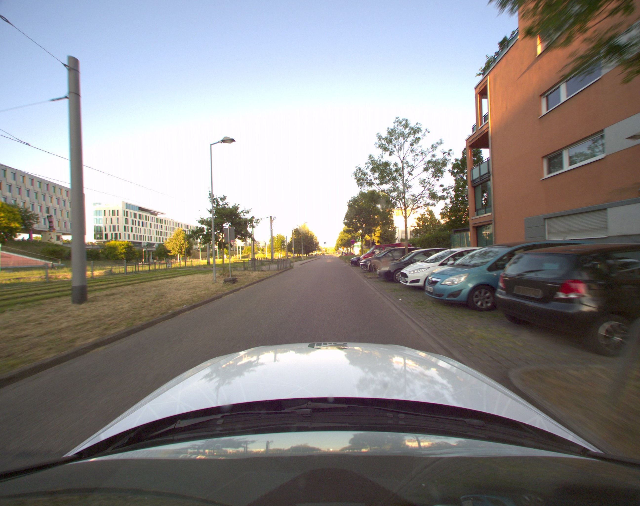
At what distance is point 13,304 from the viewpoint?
737 centimetres

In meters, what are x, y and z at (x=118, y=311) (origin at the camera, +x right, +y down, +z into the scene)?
(-5.46, 1.57, 6.34)

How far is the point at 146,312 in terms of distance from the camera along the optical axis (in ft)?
20.2

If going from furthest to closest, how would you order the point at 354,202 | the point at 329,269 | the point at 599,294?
the point at 354,202 → the point at 329,269 → the point at 599,294

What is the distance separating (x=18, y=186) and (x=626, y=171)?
11482 centimetres

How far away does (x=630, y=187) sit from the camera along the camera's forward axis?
25.6ft

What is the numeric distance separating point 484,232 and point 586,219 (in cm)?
717

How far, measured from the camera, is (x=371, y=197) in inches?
549

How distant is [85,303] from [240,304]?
15.7 ft

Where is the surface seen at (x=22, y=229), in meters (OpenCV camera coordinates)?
(-61.48, -4.48, 48.75)

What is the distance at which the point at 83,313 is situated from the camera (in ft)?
20.3

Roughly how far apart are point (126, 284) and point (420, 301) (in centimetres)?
1338

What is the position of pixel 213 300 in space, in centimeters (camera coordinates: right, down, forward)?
(-389, 169, 839)

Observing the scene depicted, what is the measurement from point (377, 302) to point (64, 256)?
77958mm

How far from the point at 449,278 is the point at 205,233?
13.7m

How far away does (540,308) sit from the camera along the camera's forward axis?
12.0 ft

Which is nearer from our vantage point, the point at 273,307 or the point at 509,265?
the point at 509,265

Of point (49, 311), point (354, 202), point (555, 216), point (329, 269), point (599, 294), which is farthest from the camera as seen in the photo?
point (354, 202)

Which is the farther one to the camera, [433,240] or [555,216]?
[433,240]

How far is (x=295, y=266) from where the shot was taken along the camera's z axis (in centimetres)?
2709

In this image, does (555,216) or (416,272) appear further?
(555,216)

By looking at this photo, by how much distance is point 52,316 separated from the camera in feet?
19.1

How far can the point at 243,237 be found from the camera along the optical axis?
52.5 ft
